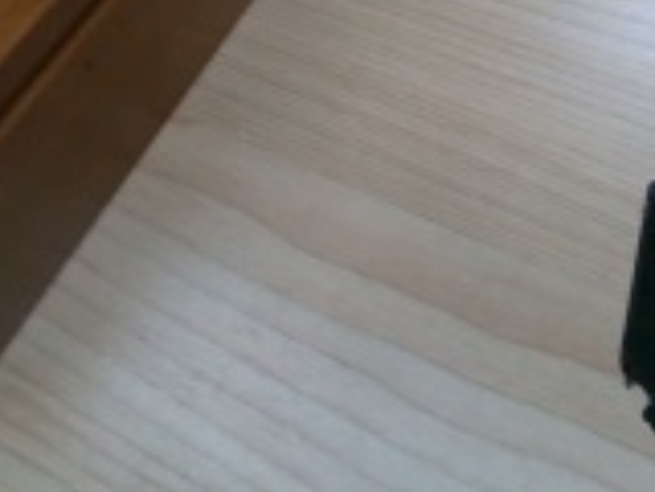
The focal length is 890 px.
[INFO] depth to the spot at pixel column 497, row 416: 178 millimetres
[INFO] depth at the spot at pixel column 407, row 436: 174 millimetres
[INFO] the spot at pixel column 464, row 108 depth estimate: 215 millimetres
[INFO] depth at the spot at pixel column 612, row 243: 200 millimetres
